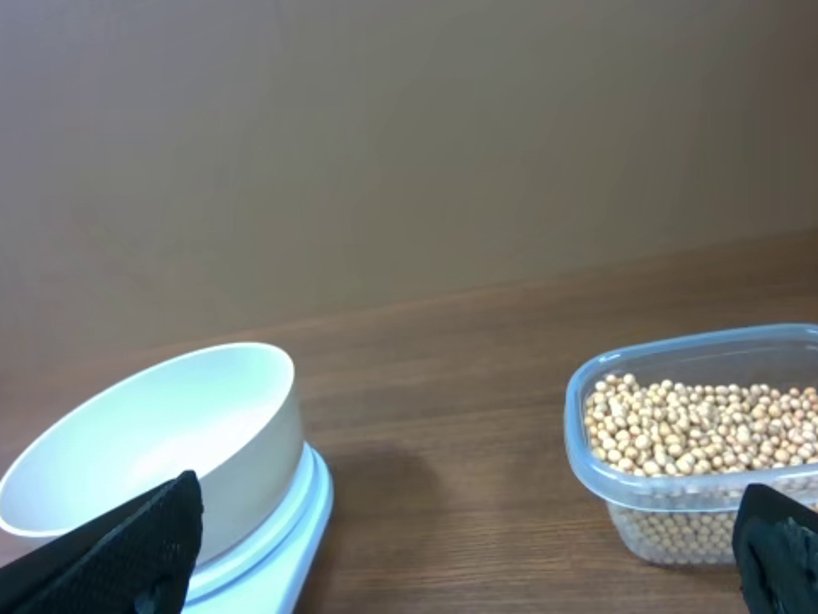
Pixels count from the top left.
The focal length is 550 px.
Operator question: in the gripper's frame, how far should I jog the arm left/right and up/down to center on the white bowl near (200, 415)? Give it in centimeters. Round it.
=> Move 20 centimeters to the left and 17 centimeters down.
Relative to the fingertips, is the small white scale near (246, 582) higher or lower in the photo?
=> In the photo, the small white scale near (246, 582) appears lower than the fingertips.
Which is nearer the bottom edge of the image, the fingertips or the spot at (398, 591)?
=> The spot at (398, 591) is closer to the bottom edge than the fingertips.
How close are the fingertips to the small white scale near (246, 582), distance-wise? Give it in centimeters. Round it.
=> 27 centimeters in a straight line.
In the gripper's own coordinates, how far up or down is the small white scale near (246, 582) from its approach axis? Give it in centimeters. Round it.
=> Move 19 centimeters down.
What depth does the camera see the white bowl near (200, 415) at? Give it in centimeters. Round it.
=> I'd estimate 40 centimeters.
